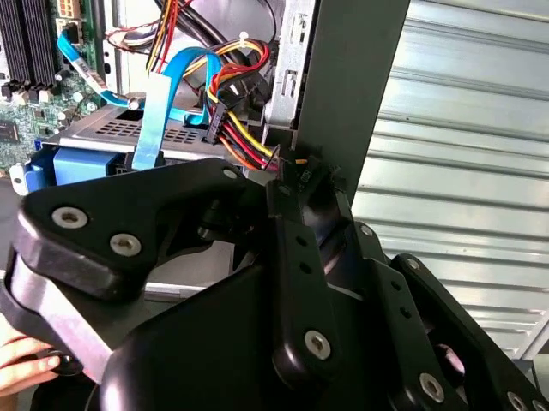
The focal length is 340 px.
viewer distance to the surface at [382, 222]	0.39 meters
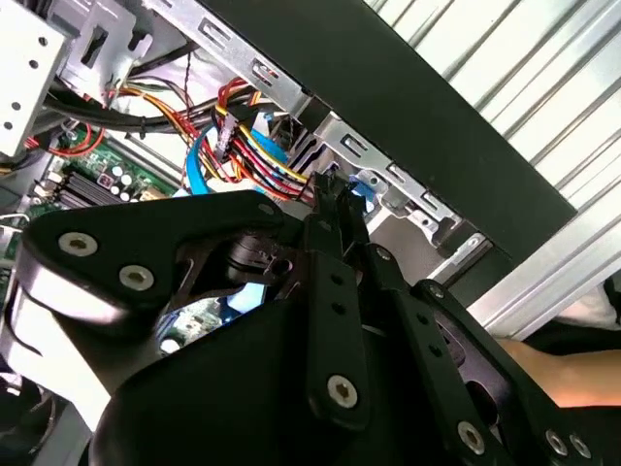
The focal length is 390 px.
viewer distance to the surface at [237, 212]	0.10 meters
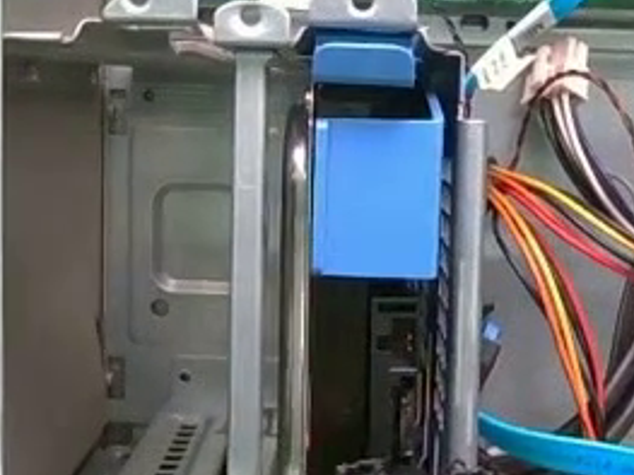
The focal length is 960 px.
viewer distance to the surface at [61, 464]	0.25 meters
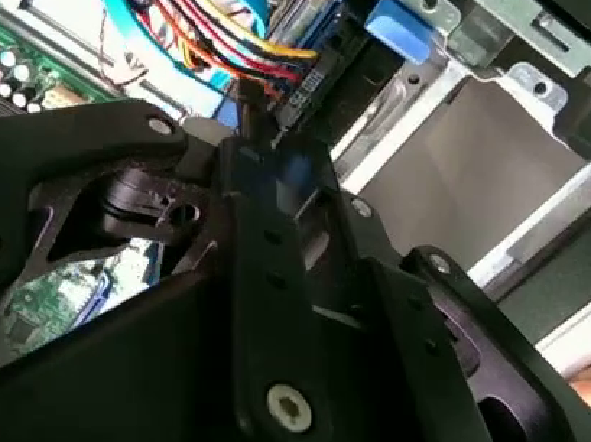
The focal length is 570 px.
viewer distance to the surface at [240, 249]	0.09 meters
